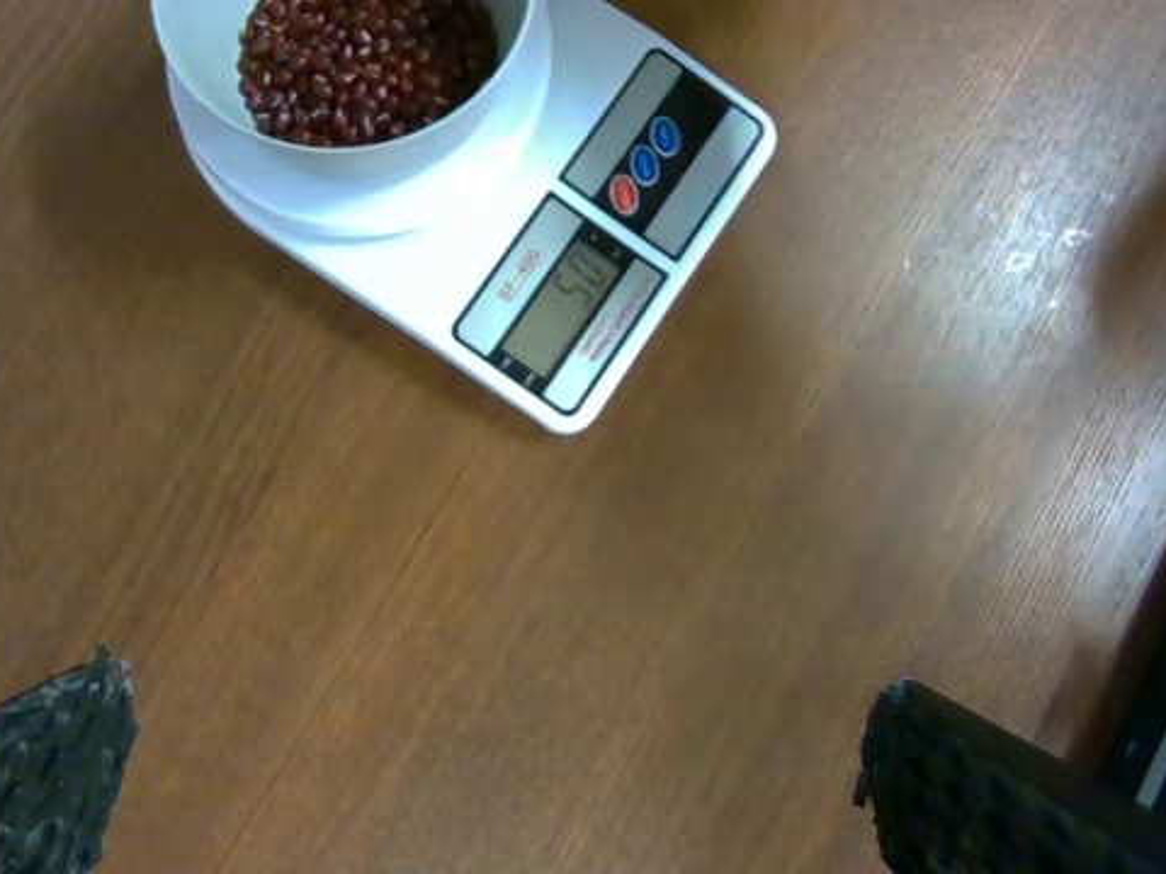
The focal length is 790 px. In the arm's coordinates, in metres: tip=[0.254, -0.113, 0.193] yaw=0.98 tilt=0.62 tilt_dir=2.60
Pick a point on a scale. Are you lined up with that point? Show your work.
Scale: pixel (518, 253)
Going straight down, the gripper lands at: (527, 616)
Offset right in the image ≈ -0.002 m
Offset up in the image ≈ 0.135 m
Image right, in the arm's axes = (cos(yaw), sin(yaw)) = (cos(0.98), sin(0.98)) = (0.557, 0.830)
Image up, in the arm's axes = (-sin(yaw), cos(yaw)) = (-0.830, 0.557)
Move = offset right · image right + offset up · image up = -0.002 · (0.557, 0.830) + 0.135 · (-0.830, 0.557) = (-0.113, 0.074) m
Target = tip + move = (0.254, -0.113) + (-0.113, 0.074) = (0.141, -0.039) m
Length of the move = √((-0.113)² + 0.074²) = 0.135 m
Lined up (within 0.02 m)? 0.135 ≥ 0.02, so no
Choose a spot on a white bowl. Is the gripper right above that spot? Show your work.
White bowl: pixel (210, 59)
Going straight down, the gripper lands at: (527, 616)
Offset right in the image ≈ -0.105 m
Offset up in the image ≈ 0.186 m
Image right, in the arm's axes = (cos(yaw), sin(yaw)) = (cos(0.98), sin(0.98)) = (0.557, 0.830)
Image up, in the arm's axes = (-sin(yaw), cos(yaw)) = (-0.830, 0.557)
Move = offset right · image right + offset up · image up = -0.105 · (0.557, 0.830) + 0.186 · (-0.830, 0.557) = (-0.213, 0.016) m
Target = tip + move = (0.254, -0.113) + (-0.213, 0.016) = (0.041, -0.097) m
Length of the move = √((-0.213)² + 0.016²) = 0.214 m
Lined up (within 0.02 m)? 0.214 ≥ 0.02, so no
